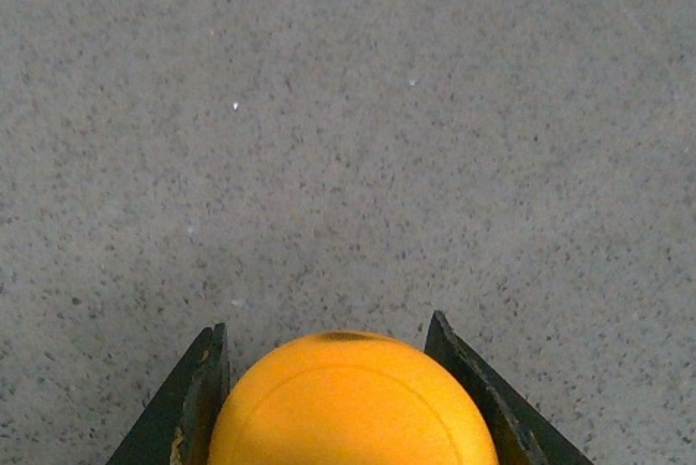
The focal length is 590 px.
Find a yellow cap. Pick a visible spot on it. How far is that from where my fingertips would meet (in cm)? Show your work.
Where the fingertips would meet: pixel (314, 340), depth ≈ 10.2 cm
Yellow cap: pixel (353, 451), depth ≈ 7.2 cm
Forward = object depth − fingertip depth = 7.2 − 10.2 = -3.0 cm
Right of the fingertips ≈ 0.2 cm
Down from the fingertips ≈ 0.8 cm
Total distance = √(forward² + right² + down²) = √((-3.0)² + 0.2² + 0.8²) = 3.1 cm
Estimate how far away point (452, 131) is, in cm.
28.1
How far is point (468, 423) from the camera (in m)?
0.074
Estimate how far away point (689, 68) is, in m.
0.330
